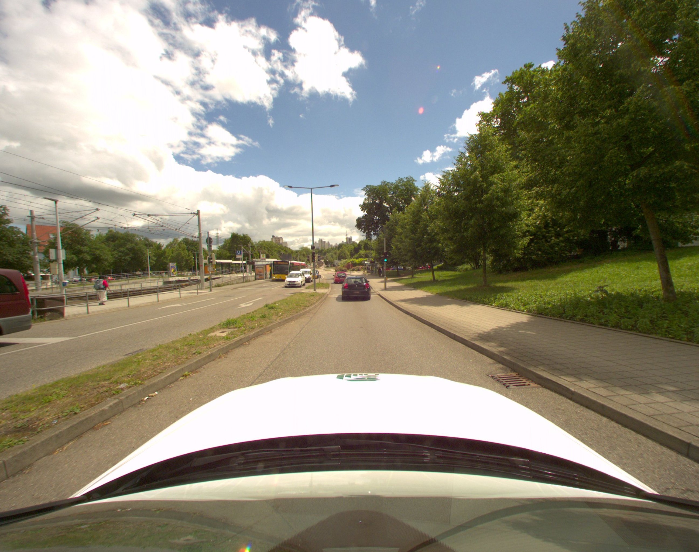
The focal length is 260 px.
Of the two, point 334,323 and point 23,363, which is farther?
point 334,323

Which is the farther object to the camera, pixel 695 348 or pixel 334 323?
pixel 334 323

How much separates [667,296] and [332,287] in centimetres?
2136

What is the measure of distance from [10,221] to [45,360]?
34.3m

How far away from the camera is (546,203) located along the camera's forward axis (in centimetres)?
782

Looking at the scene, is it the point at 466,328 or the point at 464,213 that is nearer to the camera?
the point at 466,328

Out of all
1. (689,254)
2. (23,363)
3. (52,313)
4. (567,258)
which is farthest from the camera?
(567,258)

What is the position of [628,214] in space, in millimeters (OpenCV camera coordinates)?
(8247, -1782, 7863)

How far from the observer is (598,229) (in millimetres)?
7815

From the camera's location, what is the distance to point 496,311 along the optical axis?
8.83m

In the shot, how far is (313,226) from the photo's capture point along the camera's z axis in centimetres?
2093

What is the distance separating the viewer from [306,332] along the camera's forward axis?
706cm

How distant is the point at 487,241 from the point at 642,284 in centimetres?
596

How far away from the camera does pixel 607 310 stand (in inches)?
268

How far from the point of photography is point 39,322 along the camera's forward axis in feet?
21.5

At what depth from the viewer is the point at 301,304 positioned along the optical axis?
12185 millimetres

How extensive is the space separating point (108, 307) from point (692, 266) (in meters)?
25.7

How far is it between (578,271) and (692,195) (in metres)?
10.6

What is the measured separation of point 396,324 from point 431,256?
51.2 ft

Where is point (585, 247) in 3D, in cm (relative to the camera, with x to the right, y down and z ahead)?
(1692, -196, 1916)

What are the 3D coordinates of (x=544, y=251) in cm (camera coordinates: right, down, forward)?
(1291, -154, 1772)

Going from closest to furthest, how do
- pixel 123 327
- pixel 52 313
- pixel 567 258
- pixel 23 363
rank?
pixel 23 363 → pixel 52 313 → pixel 123 327 → pixel 567 258

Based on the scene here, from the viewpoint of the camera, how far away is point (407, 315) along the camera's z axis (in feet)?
31.7
